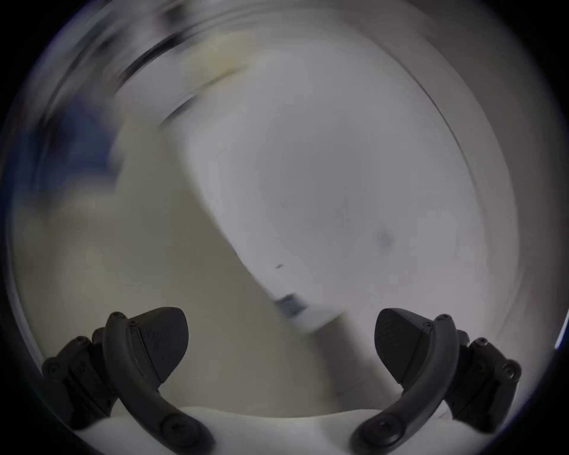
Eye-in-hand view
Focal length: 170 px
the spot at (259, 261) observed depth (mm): 534
